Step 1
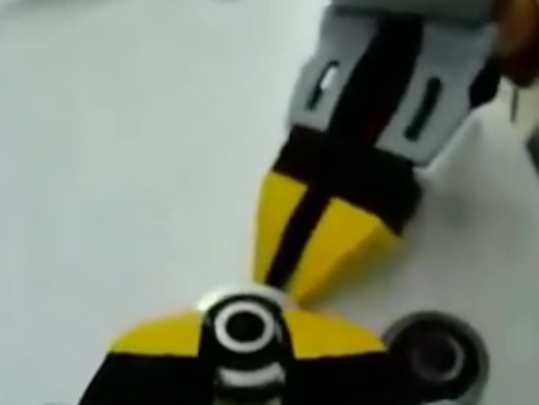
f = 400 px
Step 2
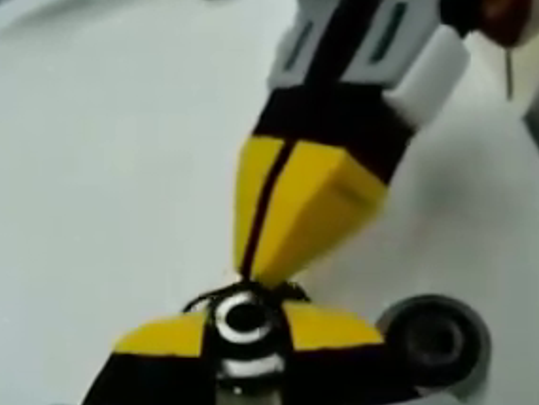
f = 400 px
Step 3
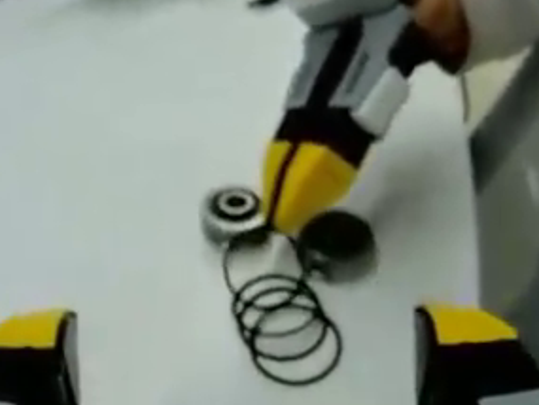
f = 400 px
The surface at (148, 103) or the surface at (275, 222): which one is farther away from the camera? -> The surface at (148, 103).
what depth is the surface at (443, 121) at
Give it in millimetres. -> About 354 millimeters.
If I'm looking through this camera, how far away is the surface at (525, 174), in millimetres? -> About 281 millimeters.
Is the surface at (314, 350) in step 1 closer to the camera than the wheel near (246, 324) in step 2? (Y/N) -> Y.
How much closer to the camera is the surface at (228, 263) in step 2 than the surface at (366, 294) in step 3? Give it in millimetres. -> 37 millimeters.
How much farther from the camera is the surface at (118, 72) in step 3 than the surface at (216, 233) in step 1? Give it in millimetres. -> 236 millimeters.
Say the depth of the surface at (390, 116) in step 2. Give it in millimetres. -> About 111 millimeters.
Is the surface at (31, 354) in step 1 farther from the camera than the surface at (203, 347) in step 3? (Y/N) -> N.
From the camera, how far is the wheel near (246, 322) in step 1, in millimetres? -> About 136 millimeters.
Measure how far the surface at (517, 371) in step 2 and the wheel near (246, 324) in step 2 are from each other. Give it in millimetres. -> About 102 millimeters.
